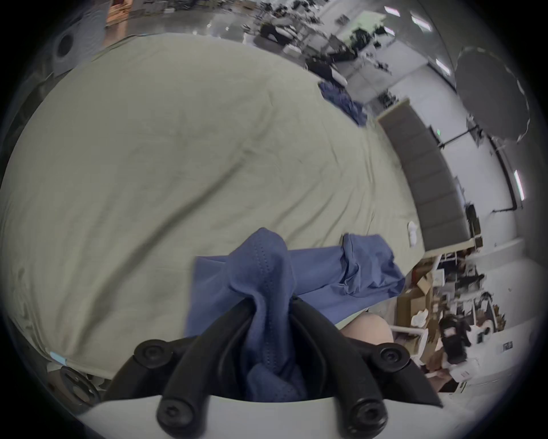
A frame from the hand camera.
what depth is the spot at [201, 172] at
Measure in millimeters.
About 230 mm.
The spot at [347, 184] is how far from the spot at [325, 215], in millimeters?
About 156 mm.
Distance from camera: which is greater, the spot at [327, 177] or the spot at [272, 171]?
The spot at [327, 177].
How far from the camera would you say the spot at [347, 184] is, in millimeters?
About 415 mm.
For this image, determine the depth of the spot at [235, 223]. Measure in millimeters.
About 234 mm.
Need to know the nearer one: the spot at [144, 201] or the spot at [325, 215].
The spot at [144, 201].
